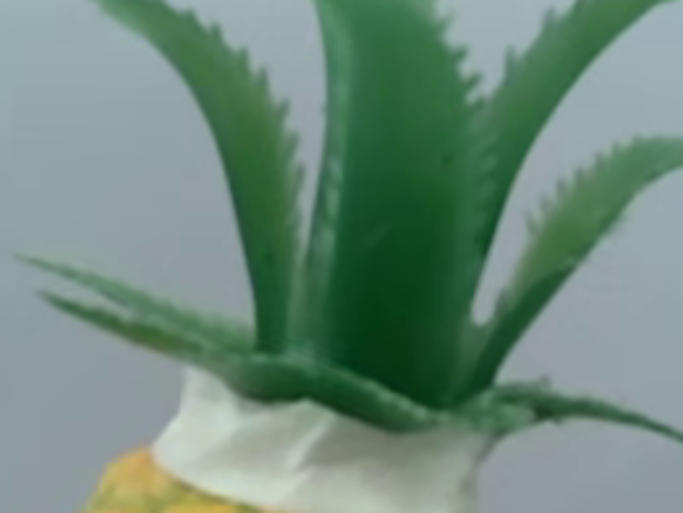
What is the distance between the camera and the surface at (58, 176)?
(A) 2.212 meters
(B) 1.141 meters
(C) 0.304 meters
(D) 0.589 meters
(C) 0.304 meters
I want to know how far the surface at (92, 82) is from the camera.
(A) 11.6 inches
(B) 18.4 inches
(A) 11.6 inches
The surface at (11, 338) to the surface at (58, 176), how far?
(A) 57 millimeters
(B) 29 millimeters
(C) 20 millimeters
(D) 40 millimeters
(A) 57 millimeters
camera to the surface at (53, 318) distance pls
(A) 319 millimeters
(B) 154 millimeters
(A) 319 millimeters
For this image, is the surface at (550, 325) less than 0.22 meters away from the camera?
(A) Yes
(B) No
(B) No
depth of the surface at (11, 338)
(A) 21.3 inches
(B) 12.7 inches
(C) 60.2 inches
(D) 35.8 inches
(B) 12.7 inches
